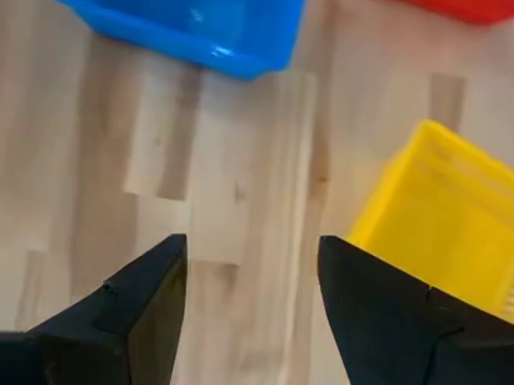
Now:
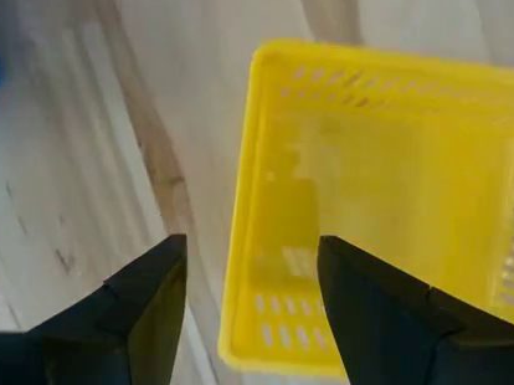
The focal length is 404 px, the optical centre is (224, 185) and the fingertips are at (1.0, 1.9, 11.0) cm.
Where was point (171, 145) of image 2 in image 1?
[329, 159]
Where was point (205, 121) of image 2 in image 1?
[353, 154]
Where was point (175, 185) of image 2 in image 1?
[322, 182]
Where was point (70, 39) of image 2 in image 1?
[298, 77]
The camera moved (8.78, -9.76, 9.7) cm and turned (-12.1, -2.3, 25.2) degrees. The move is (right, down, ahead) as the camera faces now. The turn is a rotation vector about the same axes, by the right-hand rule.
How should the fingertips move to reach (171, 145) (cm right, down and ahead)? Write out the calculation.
Match in image 1: (329, 159)
Lens distortion: small
Without the rotation = (329, 159) rotated by (12.1, 2.3, -25.2) degrees = (310, 23)
Disparity in x = 310 - 171 = 139 px
Pixels from centre = 310 - 224 = 86 px
Depth = (focal length * move right - pixels from centre * move ahead) / disparity = (404 * 8.78 - 86 * 9.7) / 139 = (3547.12 - 834.2) / 139 = 2712.92 / 139 = 19.5 cm
Right of the camera = (x - centre x) * depth / focal length = (171 - 224) * 19.5 / 404 = -2.6 cm
Down from the camera = (y - centre y) * depth / focal length = (145 - 185) * 19.5 / 404 = -1.9 cm
From the fingertips = (right, down, depth) - fingertips = (-2.6, -1.9, 19.5) - (1.0, 1.9, 11.0) = (-3.6, -3.8, 8.5) cm
Would closing now pinch that exact spot? no
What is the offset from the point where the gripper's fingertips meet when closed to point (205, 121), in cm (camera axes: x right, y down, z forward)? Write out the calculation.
Match in image 1: (353, 154)
Lens distortion: small
Without the rotation = (353, 154) rotated by (12.1, 2.3, -25.2) degrees = (332, 7)
Disparity in x = 332 - 205 = 127 px
Pixels from centre = 332 - 224 = 108 px
Depth = (focal length * move right - pixels from centre * move ahead) / disparity = (404 * 8.78 - 108 * 9.7) / 127 = (3547.12 - 1047.6) / 127 = 2499.52 / 127 = 19.7 cm
Right of the camera = (x - centre x) * depth / focal length = (205 - 224) * 19.7 / 404 = -0.9 cm
Down from the camera = (y - centre y) * depth / focal length = (121 - 185) * 19.7 / 404 = -3.1 cm
From the fingertips = (right, down, depth) - fingertips = (-0.9, -3.1, 19.7) - (1.0, 1.9, 11.0) = (-1.9, -5.0, 8.7) cm
Would closing now pinch that exact spot? no
